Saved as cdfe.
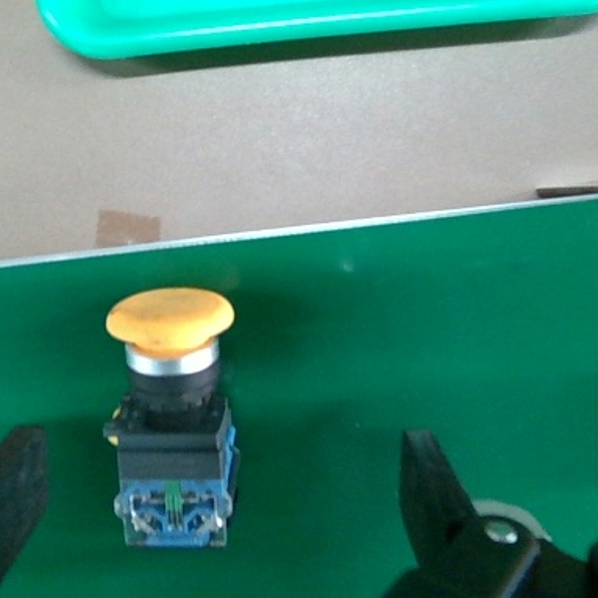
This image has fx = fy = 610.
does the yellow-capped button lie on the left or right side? left
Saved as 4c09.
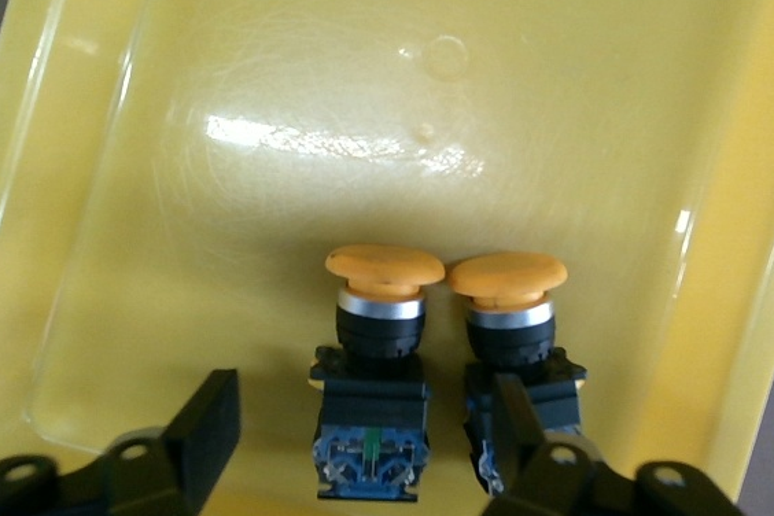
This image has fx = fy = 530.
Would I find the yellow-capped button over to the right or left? right
